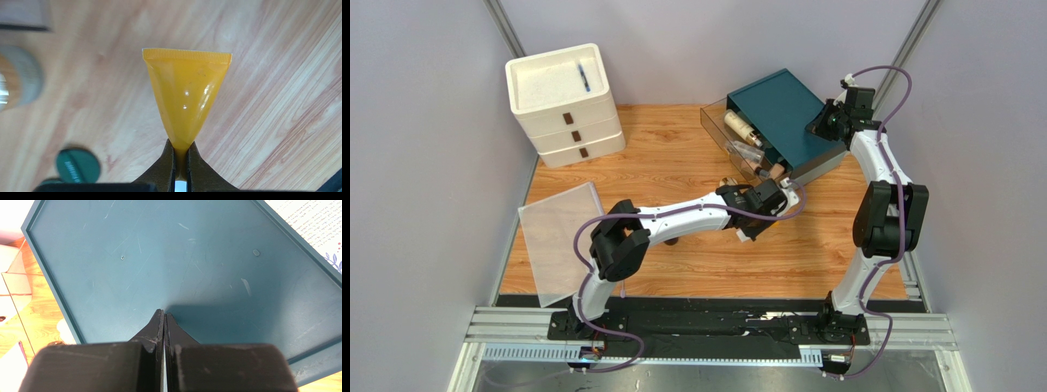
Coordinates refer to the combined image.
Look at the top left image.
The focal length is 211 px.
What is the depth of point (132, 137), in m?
0.221
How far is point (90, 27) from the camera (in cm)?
18.7
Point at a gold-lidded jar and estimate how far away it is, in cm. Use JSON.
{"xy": [10, 83], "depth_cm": 17.0}
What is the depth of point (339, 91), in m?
0.188
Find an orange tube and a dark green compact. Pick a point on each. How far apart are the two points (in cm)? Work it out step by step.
Orange tube: at (186, 94), depth ≈ 10.7 cm
Dark green compact: at (77, 166), depth ≈ 22.9 cm
Offset across the image ≈ 13.4 cm
Depth offset = 22.9 − 10.7 = 12.2 cm
Straight-line distance = √(offset across the image² + depth offset²) = √(13.4² + 12.2²) = 18.1 cm
